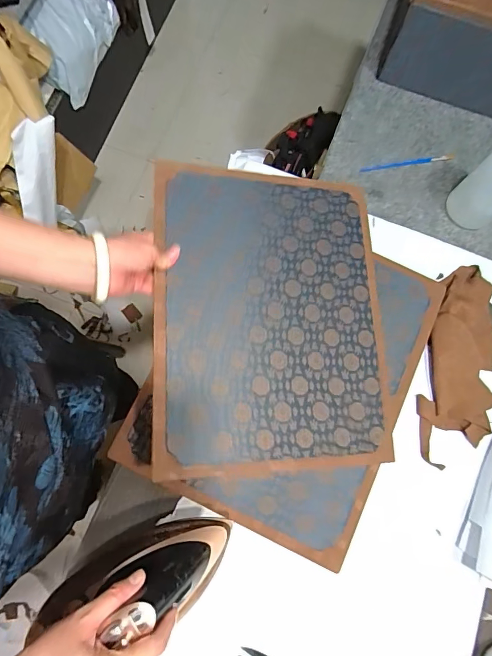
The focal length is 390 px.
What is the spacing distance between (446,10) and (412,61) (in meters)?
0.082

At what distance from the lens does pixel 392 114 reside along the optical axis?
683 millimetres

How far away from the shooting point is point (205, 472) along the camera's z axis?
47.7cm

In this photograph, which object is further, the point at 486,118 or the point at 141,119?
the point at 141,119

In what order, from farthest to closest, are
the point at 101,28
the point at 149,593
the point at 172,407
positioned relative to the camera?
the point at 101,28 > the point at 172,407 > the point at 149,593

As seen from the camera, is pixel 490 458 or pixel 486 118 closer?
pixel 490 458

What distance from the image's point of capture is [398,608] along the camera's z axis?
0.548 metres

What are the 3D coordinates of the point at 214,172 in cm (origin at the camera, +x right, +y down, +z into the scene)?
(-4.5, -22.4, 56.9)

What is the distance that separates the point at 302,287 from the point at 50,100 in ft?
3.252

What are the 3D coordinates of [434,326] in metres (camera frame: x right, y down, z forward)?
(0.291, -0.003, 0.608)

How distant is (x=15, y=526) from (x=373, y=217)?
2.057 ft

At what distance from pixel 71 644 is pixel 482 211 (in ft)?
2.390

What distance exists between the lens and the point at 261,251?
55.4cm

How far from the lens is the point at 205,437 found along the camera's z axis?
0.489 metres

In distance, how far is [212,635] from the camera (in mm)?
531

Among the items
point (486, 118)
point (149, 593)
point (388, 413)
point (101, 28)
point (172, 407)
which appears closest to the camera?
point (149, 593)

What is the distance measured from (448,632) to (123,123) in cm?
153.9

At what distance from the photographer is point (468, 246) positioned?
2.139 ft

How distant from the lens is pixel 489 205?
23.36 inches

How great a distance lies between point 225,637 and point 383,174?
734 mm

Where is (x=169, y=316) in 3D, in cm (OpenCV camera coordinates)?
(-9.8, -1.5, 50.9)

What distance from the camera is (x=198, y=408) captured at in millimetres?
495

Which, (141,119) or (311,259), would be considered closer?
(311,259)
